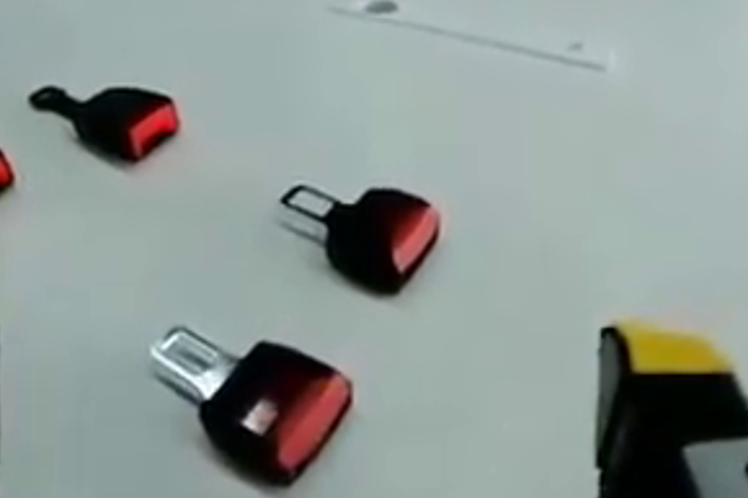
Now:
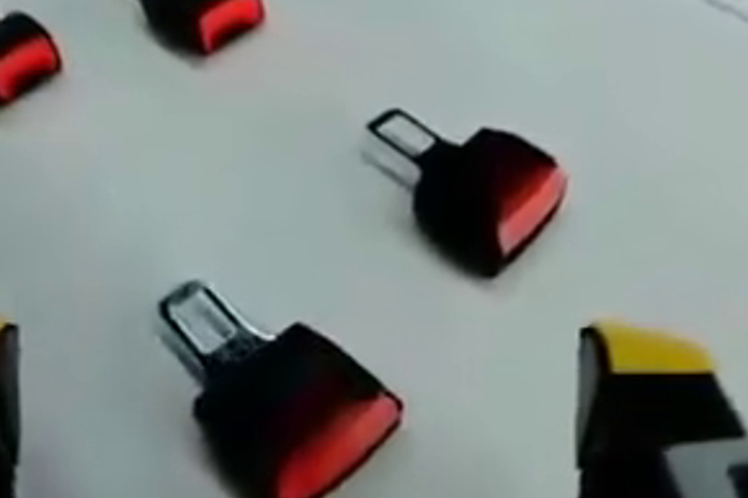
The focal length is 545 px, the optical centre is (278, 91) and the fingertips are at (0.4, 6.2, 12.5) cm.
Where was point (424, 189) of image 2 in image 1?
[332, 241]
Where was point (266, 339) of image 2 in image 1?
[241, 356]
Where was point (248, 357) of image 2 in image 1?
[230, 371]
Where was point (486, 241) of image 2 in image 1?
[386, 269]
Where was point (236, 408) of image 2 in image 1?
[230, 410]
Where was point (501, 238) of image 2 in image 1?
[397, 266]
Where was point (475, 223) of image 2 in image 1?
[374, 255]
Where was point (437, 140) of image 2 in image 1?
[335, 203]
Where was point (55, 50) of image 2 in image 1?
[7, 165]
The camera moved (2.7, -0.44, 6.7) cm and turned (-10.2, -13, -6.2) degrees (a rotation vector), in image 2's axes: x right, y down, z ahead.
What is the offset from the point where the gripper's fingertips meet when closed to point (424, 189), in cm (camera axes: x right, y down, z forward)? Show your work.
Same point in image 1: (332, 241)
Lens distortion: small
Corrected for the turn = (332, 241) rotated by (10.2, 13, 6.2) degrees = (446, 156)
Shift in y = 156 - 189 = -33 px
Pixels from centre = 156 - 91 = 65 px
Depth = (focal length × move down - pixels from centre × move ahead) / shift = (545 × (-0.44) - 65 × 6.7) / (-33) = (-239.8 - 435.5) / (-33) = -675.3 / (-33) = 20.5 cm
Right of the camera ≈ 5.7 cm
Down from the camera ≈ 3.8 cm
Offset = (right, down, depth) - fingertips = (5.7, 3.8, 20.5) - (0.4, 6.2, 12.5) = (5.3, -2.4, 8.0) cm
Between the fingers? no
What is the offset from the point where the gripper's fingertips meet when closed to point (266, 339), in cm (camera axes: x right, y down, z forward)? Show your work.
Same point in image 1: (241, 356)
Lens distortion: too large to triangulate
Depth ≈ 17.5 cm
Right of the camera ≈ -0.4 cm
Down from the camera ≈ 8.6 cm
Offset = (right, down, depth) - fingertips = (-0.4, 8.6, 17.5) - (0.4, 6.2, 12.5) = (-0.8, 2.4, 5.0) cm
Between the fingers? no
